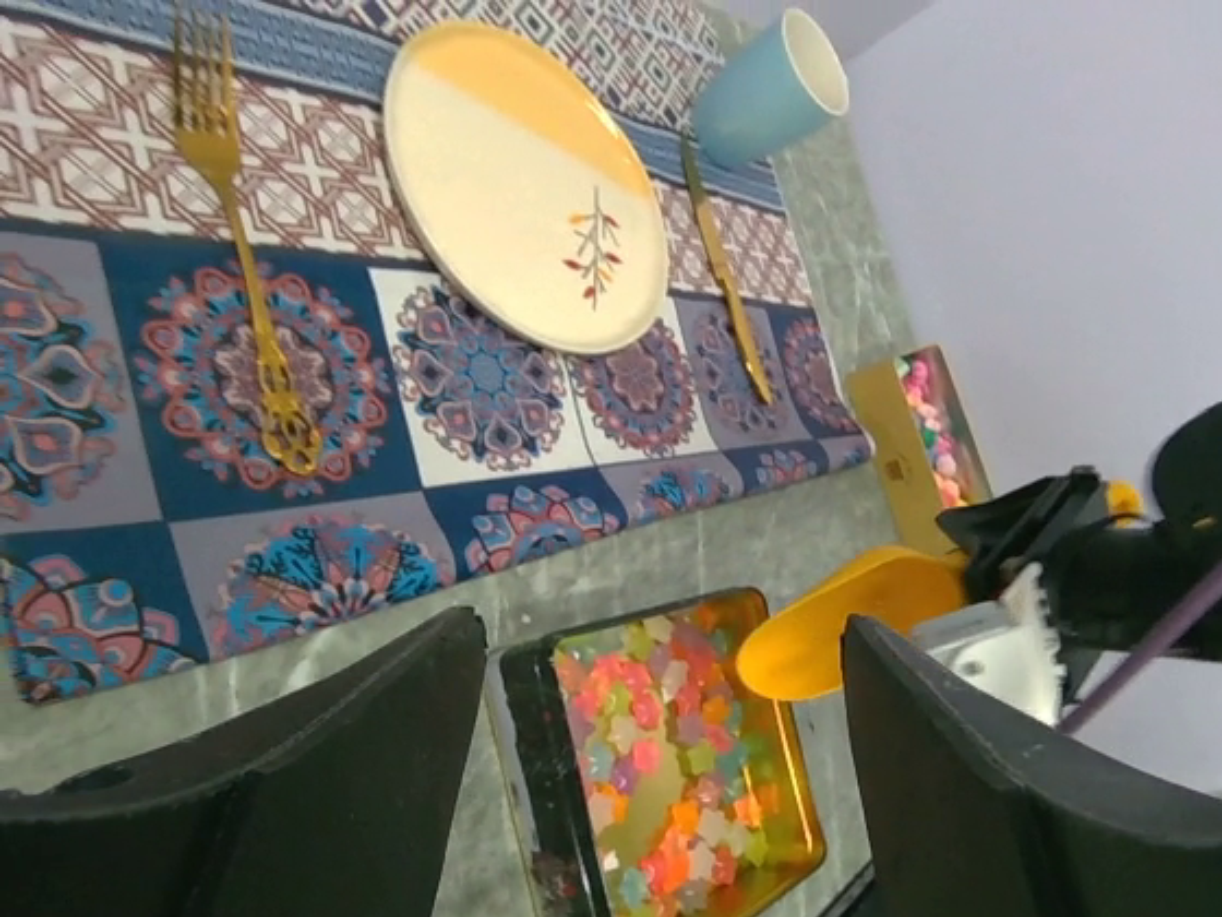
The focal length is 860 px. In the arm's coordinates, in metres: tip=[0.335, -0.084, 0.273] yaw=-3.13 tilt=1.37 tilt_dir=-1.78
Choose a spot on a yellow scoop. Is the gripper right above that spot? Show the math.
Yellow scoop: at (904, 588)
Going straight down, the gripper lands at: (189, 757)
Offset right in the picture ~ 0.278 m
Offset up in the picture ~ 0.103 m
Picture right, in the arm's axes = (cos(yaw), sin(yaw)) = (cos(-3.13), sin(-3.13)) = (-1.000, -0.012)
Picture up, in the arm's axes = (-sin(yaw), cos(yaw)) = (0.012, -1.000)
Move = offset right * picture right + offset up * picture up = 0.278 * (-1.000, -0.012) + 0.103 * (0.012, -1.000) = (-0.277, -0.106) m
Target = tip + move = (0.335, -0.084) + (-0.277, -0.106) = (0.058, -0.190) m
Distance to move = sqrt((-0.277)**2 + (-0.106)**2) = 0.297 m
Lined up (within 0.02 m)? 0.297 >= 0.02, so no
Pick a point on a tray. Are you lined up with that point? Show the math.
Tray: at (642, 758)
Going straight down, the gripper lands at: (189, 757)
Offset right in the picture ~ 0.229 m
Offset up in the picture ~ 0.024 m
Picture right, in the arm's axes = (cos(yaw), sin(yaw)) = (cos(-3.13), sin(-3.13)) = (-1.000, -0.012)
Picture up, in the arm's axes = (-sin(yaw), cos(yaw)) = (0.012, -1.000)
Move = offset right * picture right + offset up * picture up = 0.229 * (-1.000, -0.012) + 0.024 * (0.012, -1.000) = (-0.229, -0.027) m
Target = tip + move = (0.335, -0.084) + (-0.229, -0.027) = (0.106, -0.111) m
Distance to move = sqrt((-0.229)**2 + (-0.027)**2) = 0.231 m
Lined up (within 0.02 m)? 0.231 >= 0.02, so no
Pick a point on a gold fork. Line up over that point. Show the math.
Gold fork: at (206, 108)
Going straight down, the gripper lands at: (189, 757)
Offset right in the picture ~ -0.057 m
Offset up in the picture ~ 0.278 m
Picture right, in the arm's axes = (cos(yaw), sin(yaw)) = (cos(-3.13), sin(-3.13)) = (-1.000, -0.012)
Picture up, in the arm's axes = (-sin(yaw), cos(yaw)) = (0.012, -1.000)
Move = offset right * picture right + offset up * picture up = -0.057 * (-1.000, -0.012) + 0.278 * (0.012, -1.000) = (0.060, -0.277) m
Target = tip + move = (0.335, -0.084) + (0.060, -0.277) = (0.395, -0.361) m
Distance to move = sqrt(0.060**2 + (-0.277)**2) = 0.283 m
Lined up already (within 0.02 m)? 0.283 >= 0.02, so no
